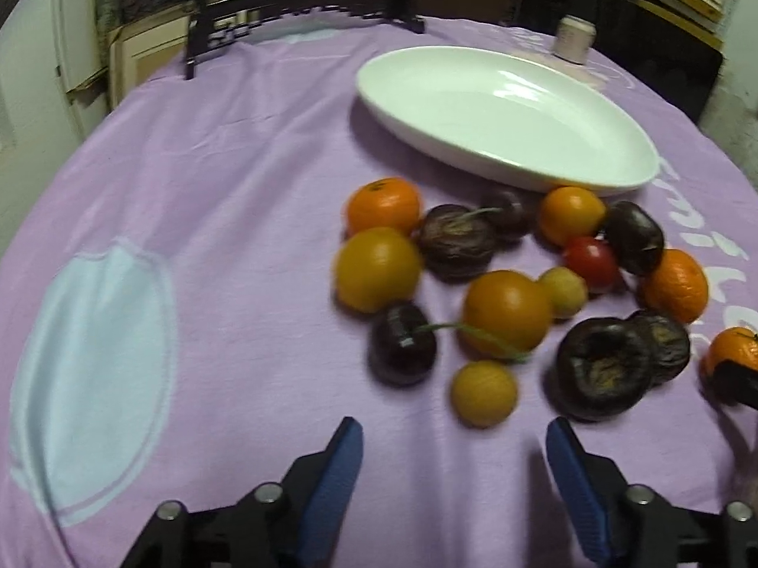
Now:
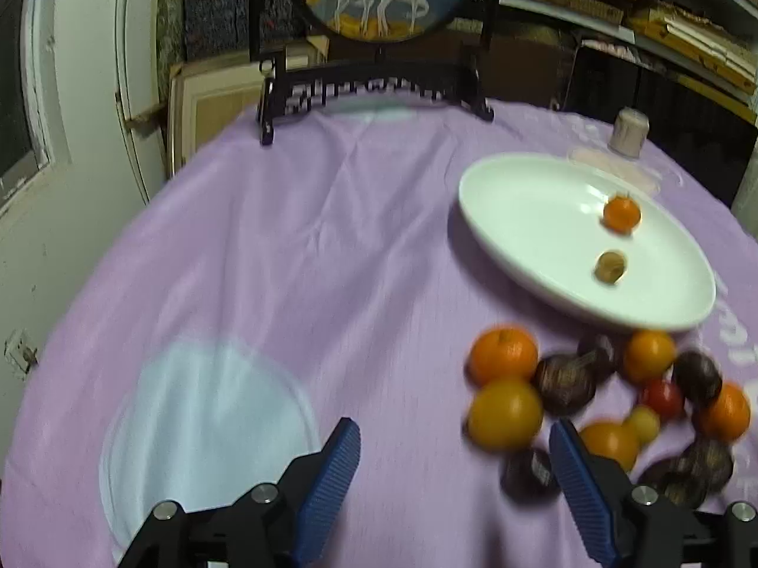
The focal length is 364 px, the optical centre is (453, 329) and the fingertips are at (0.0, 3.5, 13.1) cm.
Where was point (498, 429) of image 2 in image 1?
[359, 280]
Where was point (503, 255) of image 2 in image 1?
[398, 123]
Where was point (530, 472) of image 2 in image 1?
[390, 330]
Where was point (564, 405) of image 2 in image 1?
[451, 257]
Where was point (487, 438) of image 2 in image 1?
[348, 296]
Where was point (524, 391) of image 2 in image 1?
[396, 238]
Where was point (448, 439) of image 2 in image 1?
[316, 307]
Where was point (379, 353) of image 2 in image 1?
[250, 224]
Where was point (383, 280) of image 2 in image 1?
[265, 157]
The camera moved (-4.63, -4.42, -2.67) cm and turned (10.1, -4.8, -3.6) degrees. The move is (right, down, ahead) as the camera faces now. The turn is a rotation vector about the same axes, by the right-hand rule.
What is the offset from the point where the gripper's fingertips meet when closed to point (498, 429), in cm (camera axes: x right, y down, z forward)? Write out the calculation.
In image 1: (359, 280)
Lens distortion: small
With the camera's turn undone = (359, 280) rotated by (-10.1, 4.8, 3.6) degrees = (393, 340)
Disparity in x = 393 - 498 = -105 px
Pixels from centre = 393 - 453 = -60 px
Depth = (focal length * move right - pixels from centre * move ahead) / disparity = (364 * (-4.63) - (-60) * (-2.67)) / (-105) = (-1685.32 - 160.2) / (-105) = -1845.52 / (-105) = 17.6 cm
Right of the camera: about 2.2 cm
Down from the camera: about 5.0 cm
Offset = (right, down, depth) - fingertips = (2.2, 5.0, 17.6) - (0.0, 3.5, 13.1) = (2.2, 1.5, 4.5) cm
Between the fingers? no
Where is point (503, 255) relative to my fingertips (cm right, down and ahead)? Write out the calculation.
In image 1: (398, 123)
Lens distortion: too large to triangulate
Estimated depth: about 23.7 cm
Right of the camera = (x - centre x) * depth / focal length = (503 - 453) * 23.7 / 364 = 3.3 cm
Down from the camera = (y - centre y) * depth / focal length = (255 - 329) * 23.7 / 364 = -4.8 cm
Offset = (right, down, depth) - fingertips = (3.3, -4.8, 23.7) - (0.0, 3.5, 13.1) = (3.3, -8.3, 10.6) cm
Between the fingers? no
